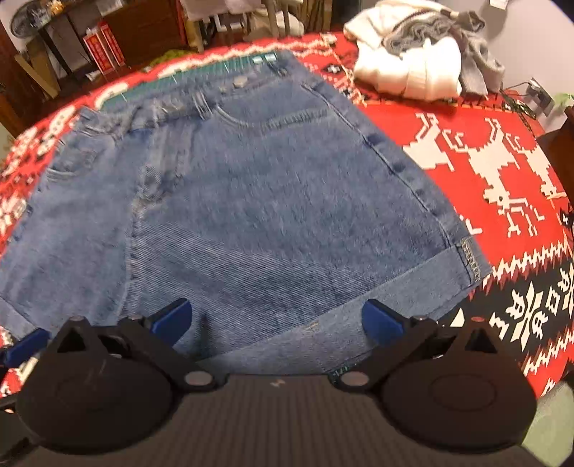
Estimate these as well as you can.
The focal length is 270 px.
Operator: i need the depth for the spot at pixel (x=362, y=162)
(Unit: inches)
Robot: ~8.1 in.
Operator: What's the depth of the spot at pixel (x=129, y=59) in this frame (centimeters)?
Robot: ~135.3 cm.
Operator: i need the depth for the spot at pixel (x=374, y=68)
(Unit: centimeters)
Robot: ~23.0 cm.
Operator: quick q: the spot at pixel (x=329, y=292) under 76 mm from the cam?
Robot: No.
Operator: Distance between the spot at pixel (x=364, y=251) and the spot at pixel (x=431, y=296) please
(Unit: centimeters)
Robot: ~5.7 cm.
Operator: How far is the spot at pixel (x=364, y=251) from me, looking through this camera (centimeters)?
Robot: ~17.4 cm.
